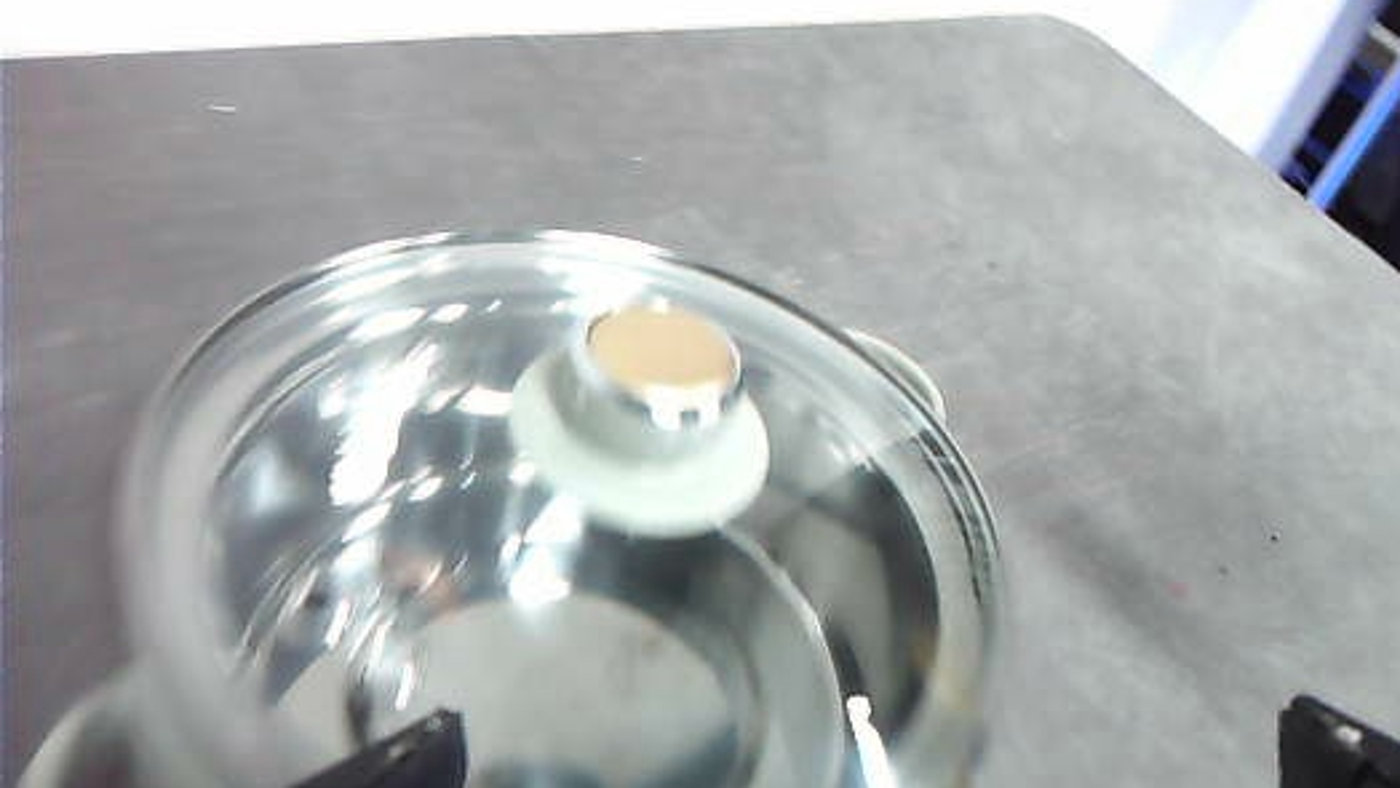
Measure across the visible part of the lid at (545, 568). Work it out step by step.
Real span: about 23.9 cm
Endpoints: (151, 411), (977, 741)
Apparent span = sqrt((977 - 151)^2 + (741 - 411)^2) = 889 px
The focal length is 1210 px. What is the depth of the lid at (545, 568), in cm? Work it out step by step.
Depth = focal length * real span / apparent span = 1210 * 23.9 / 889 = 32.5 cm
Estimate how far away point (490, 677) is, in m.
0.430
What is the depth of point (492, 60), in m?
0.764
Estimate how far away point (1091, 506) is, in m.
0.644
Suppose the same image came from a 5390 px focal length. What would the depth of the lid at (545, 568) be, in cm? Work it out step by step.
Depth = focal length * real span / apparent span = 5390 * 23.9 / 889 = 144.9 cm
